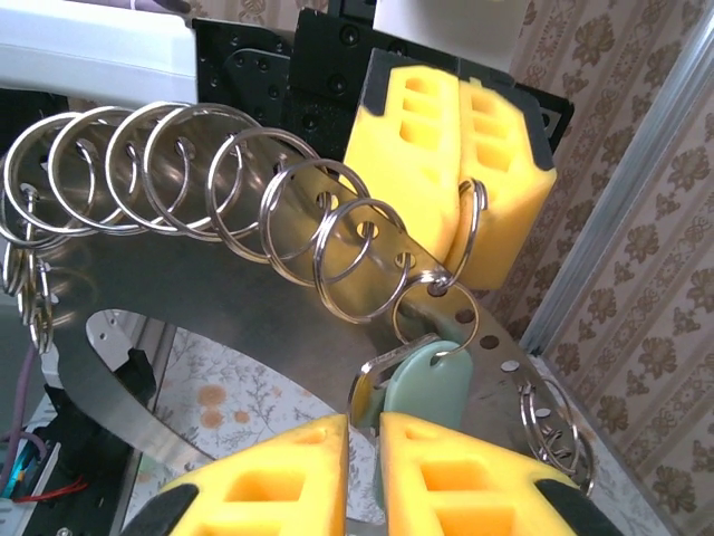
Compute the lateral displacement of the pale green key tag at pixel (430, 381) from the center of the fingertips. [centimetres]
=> For the pale green key tag at pixel (430, 381): 1.5 cm to the right.
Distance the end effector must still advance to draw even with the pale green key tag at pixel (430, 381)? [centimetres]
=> Still 1.0 cm.
